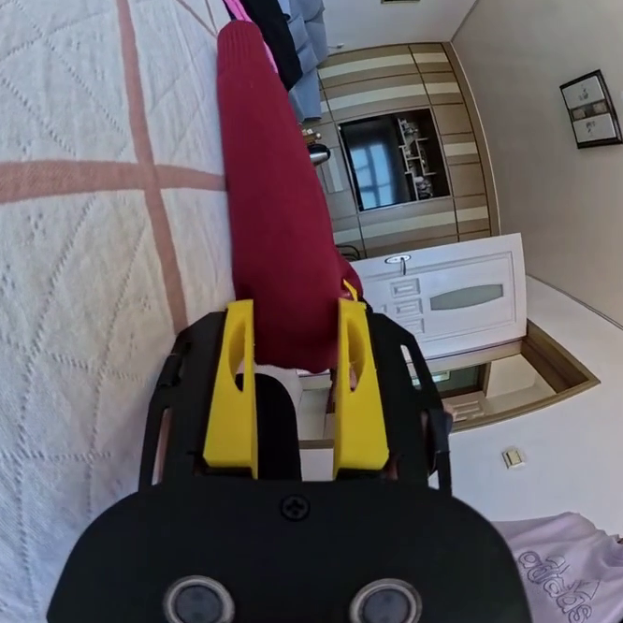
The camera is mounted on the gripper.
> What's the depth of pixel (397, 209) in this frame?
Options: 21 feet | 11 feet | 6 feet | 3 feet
11 feet
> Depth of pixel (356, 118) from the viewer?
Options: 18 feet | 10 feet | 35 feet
10 feet
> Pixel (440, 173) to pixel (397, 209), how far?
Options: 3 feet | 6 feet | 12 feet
3 feet
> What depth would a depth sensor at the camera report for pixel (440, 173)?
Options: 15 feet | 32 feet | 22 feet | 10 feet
10 feet
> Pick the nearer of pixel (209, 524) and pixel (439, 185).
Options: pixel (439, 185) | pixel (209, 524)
pixel (209, 524)
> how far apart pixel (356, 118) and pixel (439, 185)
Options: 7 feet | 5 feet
5 feet
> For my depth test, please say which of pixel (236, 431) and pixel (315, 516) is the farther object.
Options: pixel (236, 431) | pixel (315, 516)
pixel (236, 431)
